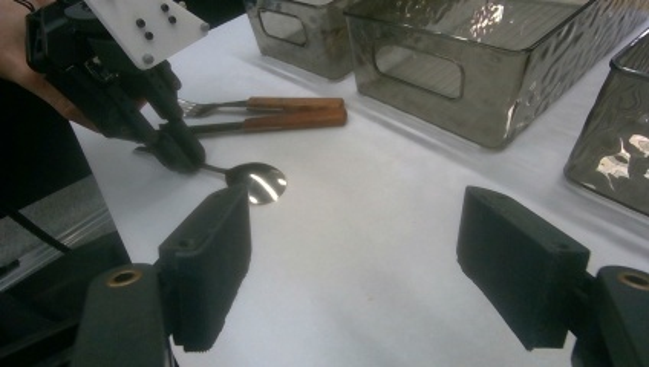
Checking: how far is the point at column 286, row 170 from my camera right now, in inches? 10.6 inches
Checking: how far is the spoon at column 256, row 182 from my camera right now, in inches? 10.4 inches
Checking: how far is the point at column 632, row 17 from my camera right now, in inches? 11.1 inches
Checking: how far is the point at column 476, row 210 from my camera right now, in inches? 3.6 inches
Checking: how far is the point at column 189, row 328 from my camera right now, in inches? 2.7 inches
